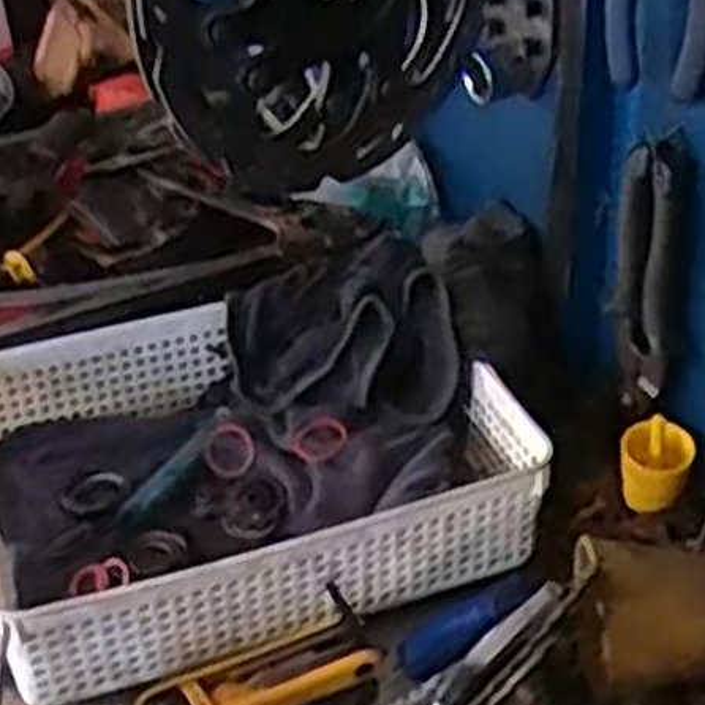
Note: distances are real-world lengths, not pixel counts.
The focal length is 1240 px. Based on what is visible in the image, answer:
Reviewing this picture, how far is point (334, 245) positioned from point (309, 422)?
0.152 metres

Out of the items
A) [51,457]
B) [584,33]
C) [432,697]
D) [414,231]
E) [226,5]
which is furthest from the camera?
[414,231]

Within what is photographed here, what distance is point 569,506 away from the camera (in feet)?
2.563

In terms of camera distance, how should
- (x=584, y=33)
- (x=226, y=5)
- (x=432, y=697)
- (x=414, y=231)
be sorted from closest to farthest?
(x=226, y=5)
(x=432, y=697)
(x=584, y=33)
(x=414, y=231)

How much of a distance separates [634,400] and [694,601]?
0.518 feet

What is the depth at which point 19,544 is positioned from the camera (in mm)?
772

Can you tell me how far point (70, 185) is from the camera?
929mm

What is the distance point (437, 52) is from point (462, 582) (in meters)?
0.382

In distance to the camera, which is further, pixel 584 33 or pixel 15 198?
pixel 15 198

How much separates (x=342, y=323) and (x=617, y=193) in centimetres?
19.1

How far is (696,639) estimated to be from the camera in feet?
2.103

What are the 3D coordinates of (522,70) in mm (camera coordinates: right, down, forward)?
(104, -174, 766)

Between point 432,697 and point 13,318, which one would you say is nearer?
point 432,697

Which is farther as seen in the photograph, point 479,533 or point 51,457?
point 51,457

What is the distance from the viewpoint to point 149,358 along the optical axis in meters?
0.849

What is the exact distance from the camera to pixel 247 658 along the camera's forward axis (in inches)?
27.66

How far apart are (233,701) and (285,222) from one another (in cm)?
37.1

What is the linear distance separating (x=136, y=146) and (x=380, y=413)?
0.314 meters

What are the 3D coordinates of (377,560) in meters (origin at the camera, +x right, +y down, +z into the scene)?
(0.013, 0.115, 0.694)

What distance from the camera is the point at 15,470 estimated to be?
0.835 meters

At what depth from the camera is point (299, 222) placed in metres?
0.903

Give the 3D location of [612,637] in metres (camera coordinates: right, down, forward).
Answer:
(0.129, 0.141, 0.632)

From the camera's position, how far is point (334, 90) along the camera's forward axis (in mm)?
416
